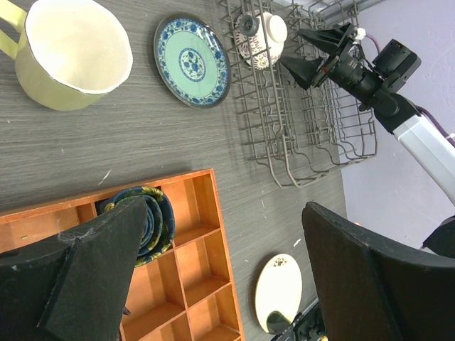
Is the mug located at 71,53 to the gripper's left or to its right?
Looks like left.

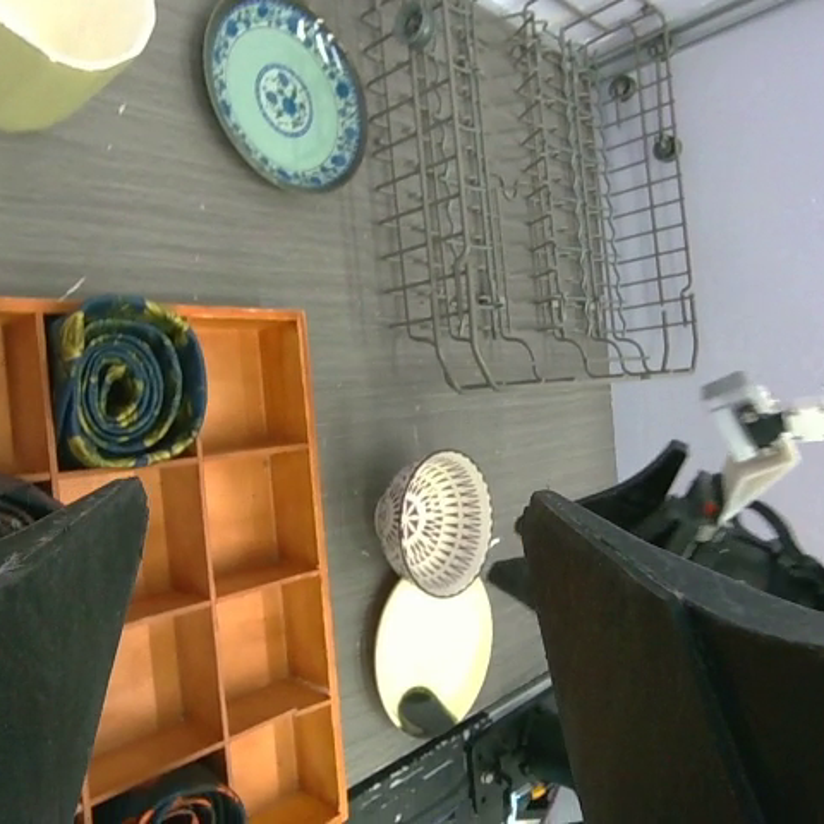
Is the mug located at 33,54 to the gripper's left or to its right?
Looks like left.

